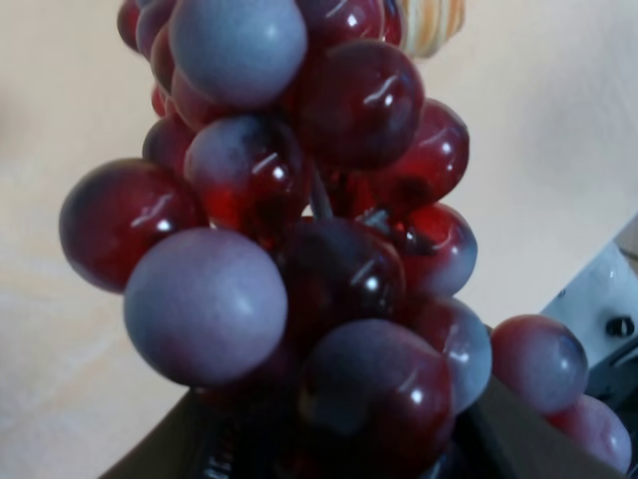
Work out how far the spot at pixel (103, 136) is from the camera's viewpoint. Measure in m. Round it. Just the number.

0.30

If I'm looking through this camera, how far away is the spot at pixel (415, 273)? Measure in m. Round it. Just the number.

0.12

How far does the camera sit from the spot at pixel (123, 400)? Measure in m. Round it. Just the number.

0.31

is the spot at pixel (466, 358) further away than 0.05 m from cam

yes

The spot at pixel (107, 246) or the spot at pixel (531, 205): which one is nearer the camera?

spot at pixel (107, 246)

